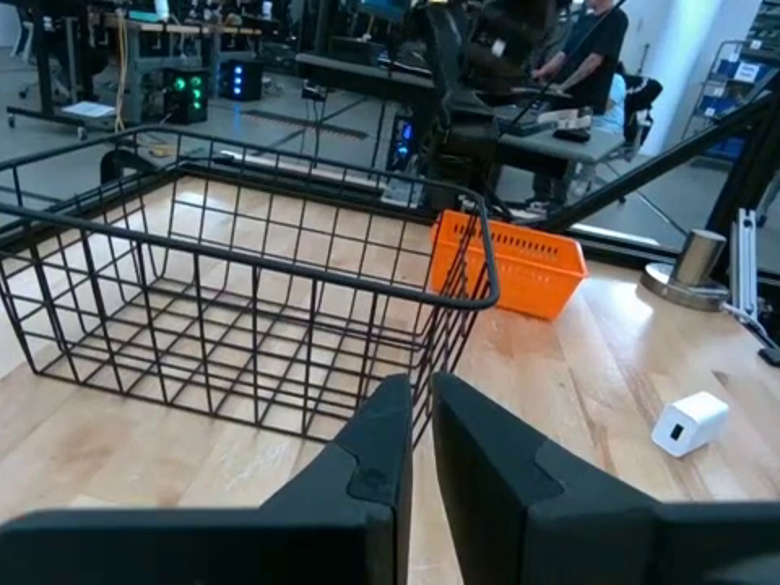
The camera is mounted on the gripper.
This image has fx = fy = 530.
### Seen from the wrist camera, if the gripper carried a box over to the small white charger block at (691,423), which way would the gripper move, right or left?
right

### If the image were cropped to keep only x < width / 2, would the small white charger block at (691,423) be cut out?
yes

